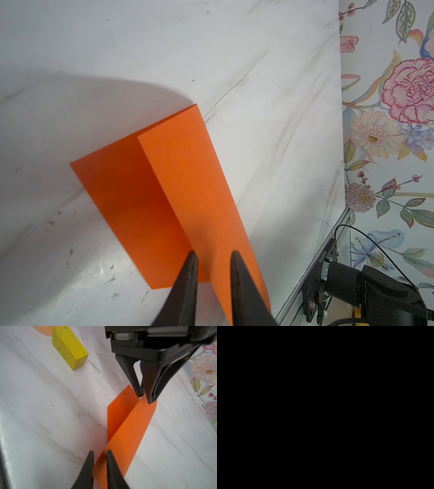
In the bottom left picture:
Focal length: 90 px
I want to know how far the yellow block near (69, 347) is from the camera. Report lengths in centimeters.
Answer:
Roughly 13.6 centimeters.
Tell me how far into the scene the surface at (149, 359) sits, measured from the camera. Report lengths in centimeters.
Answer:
Around 7.9 centimeters.
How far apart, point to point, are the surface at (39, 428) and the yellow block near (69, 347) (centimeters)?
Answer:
12.3 centimeters or so.
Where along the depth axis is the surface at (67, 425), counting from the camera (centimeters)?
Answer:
Roughly 13.5 centimeters.
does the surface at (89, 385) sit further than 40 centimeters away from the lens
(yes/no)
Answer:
No
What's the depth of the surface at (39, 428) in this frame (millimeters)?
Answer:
Maybe 114 millimeters.
